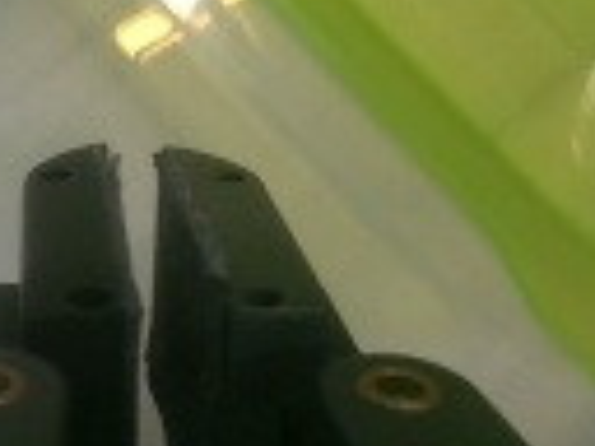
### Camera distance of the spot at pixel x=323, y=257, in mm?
133 millimeters

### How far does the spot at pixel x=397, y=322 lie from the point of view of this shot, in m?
0.133 meters

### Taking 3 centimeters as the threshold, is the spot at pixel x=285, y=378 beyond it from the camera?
yes

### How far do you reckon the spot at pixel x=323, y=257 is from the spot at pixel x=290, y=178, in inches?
0.5 inches

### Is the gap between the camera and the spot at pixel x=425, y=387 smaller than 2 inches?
no

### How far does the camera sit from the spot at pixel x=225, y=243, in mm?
93 millimeters

